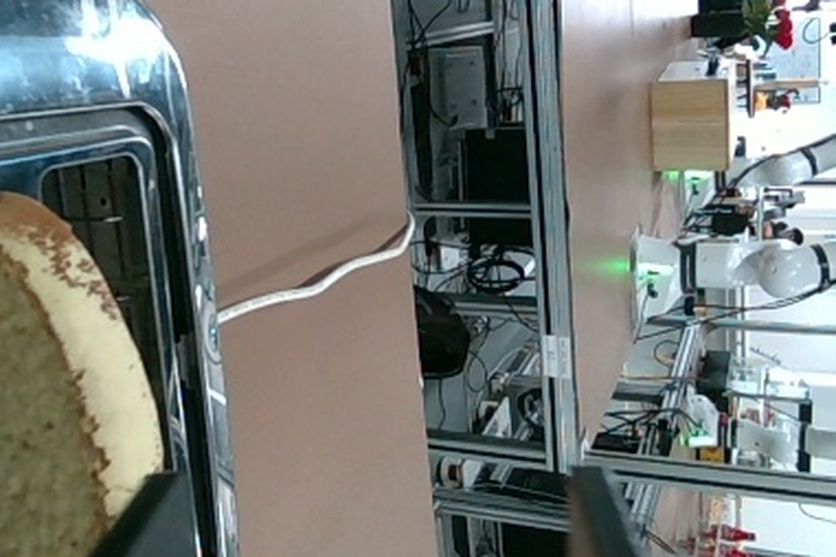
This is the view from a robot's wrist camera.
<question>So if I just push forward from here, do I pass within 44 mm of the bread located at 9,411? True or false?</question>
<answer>false</answer>
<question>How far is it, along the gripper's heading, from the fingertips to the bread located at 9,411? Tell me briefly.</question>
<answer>20 mm.</answer>
